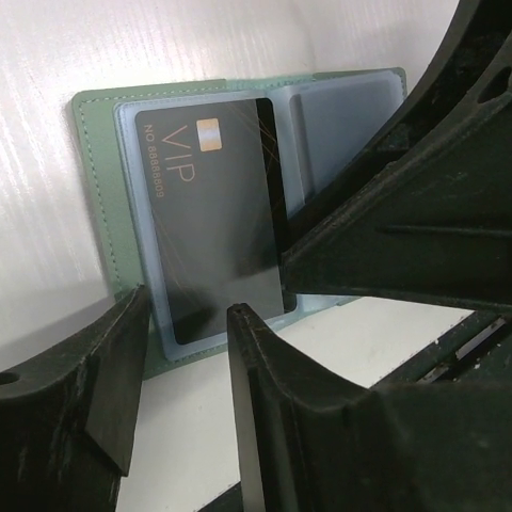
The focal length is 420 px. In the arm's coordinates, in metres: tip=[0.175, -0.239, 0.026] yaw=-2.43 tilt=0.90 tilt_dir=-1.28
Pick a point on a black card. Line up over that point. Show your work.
Black card: at (208, 155)
Spot straight below the gripper: (176, 310)
Gap right in the picture ≈ 0.011 m
Gap up in the picture ≈ 0.058 m
Picture right, in the arm's axes = (cos(yaw), sin(yaw)) = (cos(-2.43), sin(-2.43)) = (-0.757, -0.653)
Picture up, in the arm's axes = (-sin(yaw), cos(yaw)) = (0.653, -0.757)
Move = gap right * picture right + gap up * picture up = 0.011 * (-0.757, -0.653) + 0.058 * (0.653, -0.757) = (0.030, -0.051) m
Goal = tip + move = (0.175, -0.239) + (0.030, -0.051) = (0.205, -0.290) m
Length of the move = sqrt(0.030^2 + (-0.051)^2) = 0.059 m
Lined up before the move (within 0.02 m)? 0.059 >= 0.02, so no
